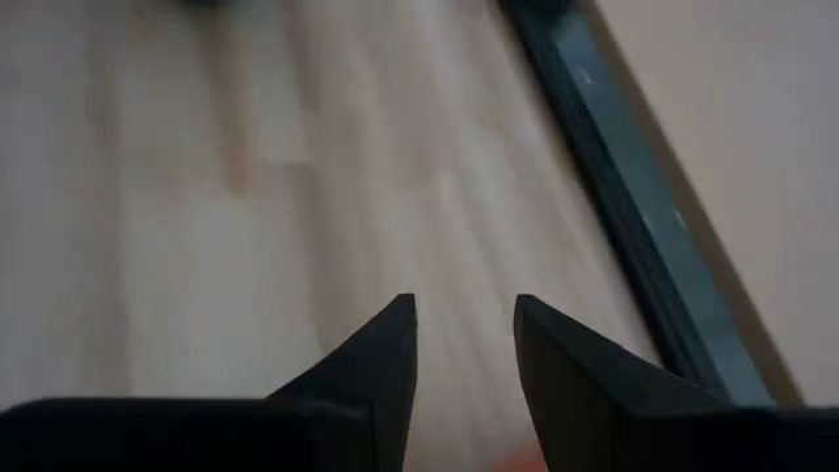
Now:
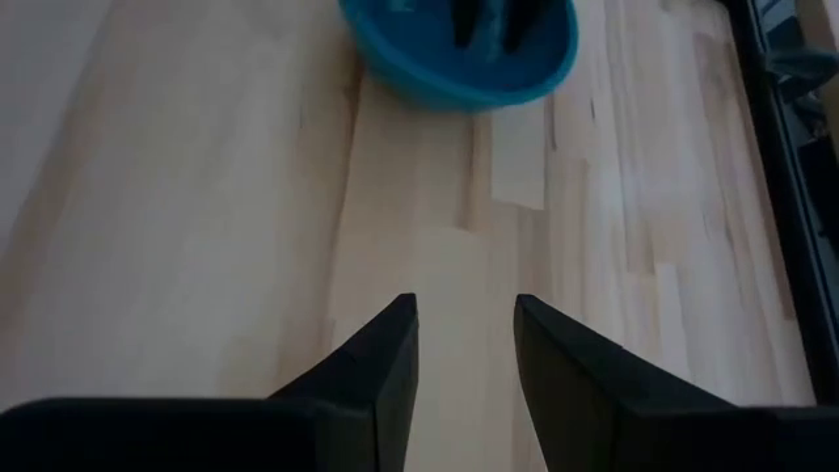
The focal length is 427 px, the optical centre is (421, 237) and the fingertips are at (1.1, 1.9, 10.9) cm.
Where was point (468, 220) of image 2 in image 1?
[241, 182]
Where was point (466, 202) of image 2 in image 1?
[233, 160]
